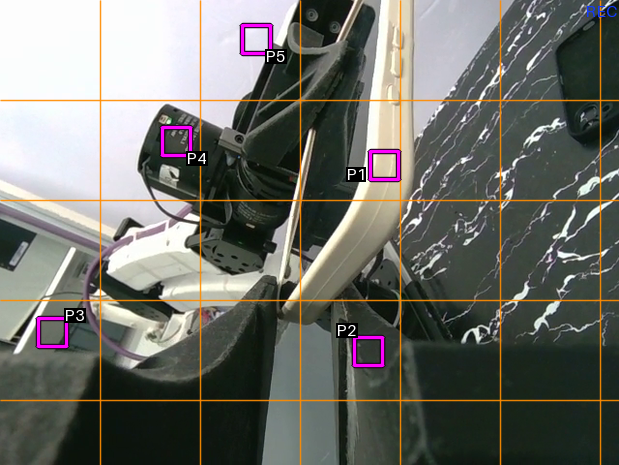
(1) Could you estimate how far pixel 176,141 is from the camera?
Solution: about 0.299 m
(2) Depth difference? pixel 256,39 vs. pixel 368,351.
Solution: about 0.564 m
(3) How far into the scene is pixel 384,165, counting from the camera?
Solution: about 0.100 m
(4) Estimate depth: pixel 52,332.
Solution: about 0.902 m
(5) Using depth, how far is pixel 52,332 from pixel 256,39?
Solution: about 0.734 m
